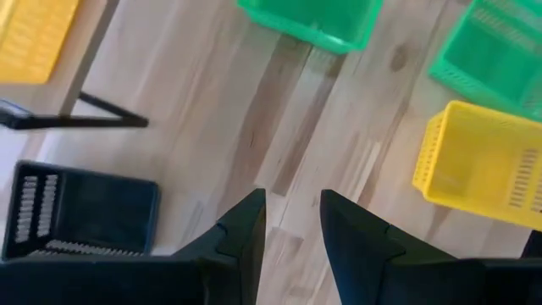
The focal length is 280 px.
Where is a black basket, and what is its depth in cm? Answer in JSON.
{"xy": [83, 212], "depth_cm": 34.8}
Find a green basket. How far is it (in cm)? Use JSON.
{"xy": [332, 24], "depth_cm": 35.3}
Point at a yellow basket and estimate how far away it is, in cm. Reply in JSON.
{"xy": [478, 166], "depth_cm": 35.5}
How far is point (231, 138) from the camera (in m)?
0.35
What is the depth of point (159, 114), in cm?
35.1
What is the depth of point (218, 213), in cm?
35.4
